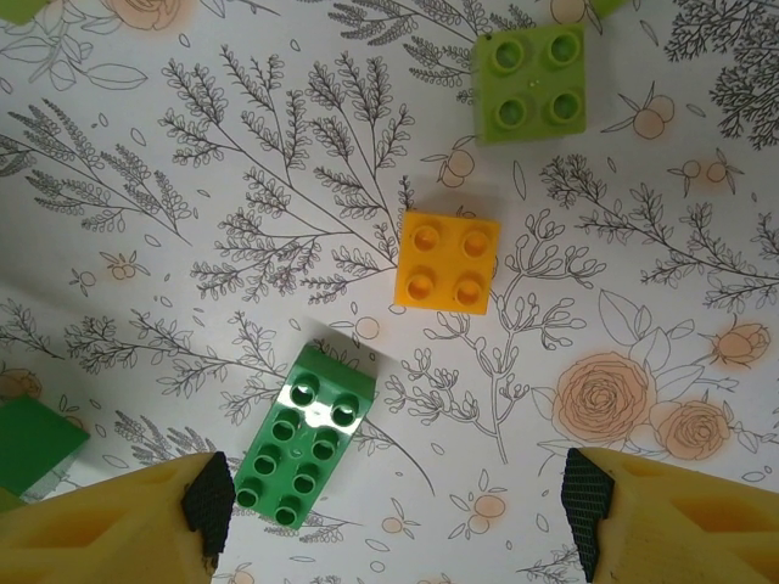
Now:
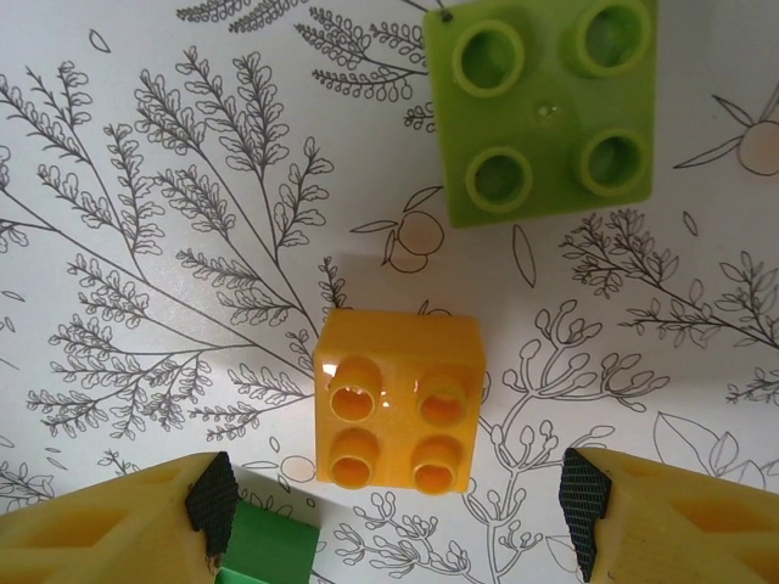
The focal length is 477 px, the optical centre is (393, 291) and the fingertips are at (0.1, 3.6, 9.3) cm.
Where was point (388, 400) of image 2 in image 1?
[443, 244]
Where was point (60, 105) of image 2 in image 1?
[264, 77]
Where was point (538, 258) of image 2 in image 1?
[527, 182]
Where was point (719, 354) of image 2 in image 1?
[634, 249]
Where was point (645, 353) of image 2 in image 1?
[591, 246]
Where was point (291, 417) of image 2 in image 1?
[368, 287]
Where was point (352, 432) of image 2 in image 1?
[420, 267]
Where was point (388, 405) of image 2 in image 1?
[443, 248]
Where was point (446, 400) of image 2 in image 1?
[478, 245]
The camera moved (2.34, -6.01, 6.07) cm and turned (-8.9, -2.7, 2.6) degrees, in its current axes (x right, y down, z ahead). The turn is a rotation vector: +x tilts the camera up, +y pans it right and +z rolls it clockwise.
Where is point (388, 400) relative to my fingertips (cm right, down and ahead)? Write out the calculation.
Match in image 1: (443, 244)
Lens distortion: small
Corrected for the turn = (443, 244) rotated by (8.9, 2.7, -2.6) degrees = (464, 164)
Parallax in y = 164 - 400 = -236 px
Pixels from centre = 164 - 291 = -127 px
Depth = (focal length · move down - pixels from centre · move ahead) / parallax = (477 · (-6.01) - (-127) · 6.07) / (-236) = (-2866.77 - (-770.89)) / (-236) = -2095.88 / (-236) = 8.9 cm
Right of the camera = (x - centre x) · depth / focal length = (388 - 393) · 8.9 / 477 = -0.1 cm
Down from the camera = (y - centre y) · depth / focal length = (400 - 291) · 8.9 / 477 = 2.0 cm
From the fingertips = (right, down, depth) - fingertips = (-0.1, 2.0, 8.9) - (0.1, 3.6, 9.3) = (-0.2, -1.6, -0.4) cm
Is that point where the fingertips would close? maybe
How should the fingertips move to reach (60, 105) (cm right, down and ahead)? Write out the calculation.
Match in image 1: (264, 77)
Lens distortion: small
Corrected for the turn = (264, 77) rotated by (8.9, 2.7, -2.6) degrees = (266, -10)
Parallax in x = 266 - 60 = 206 px
Pixels from centre = 266 - 393 = -127 px
Depth = (focal length · move right - pixels from centre · move ahead) / parallax = (477 · 2.34 - (-127) · 6.07) / 206 = (1116.18 - (-770.89)) / 206 = 1887.07 / 206 = 9.2 cm
Right of the camera = (x - centre x) · depth / focal length = (60 - 393) · 9.2 / 477 = -6.4 cm
Down from the camera = (y - centre y) · depth / focal length = (105 - 291) · 9.2 / 477 = -3.6 cm
From the fingertips = (right, down, depth) - fingertips = (-6.4, -3.6, 9.2) - (0.1, 3.6, 9.3) = (-6.5, -7.2, -0.1) cm
Is that point where the fingertips would close? no
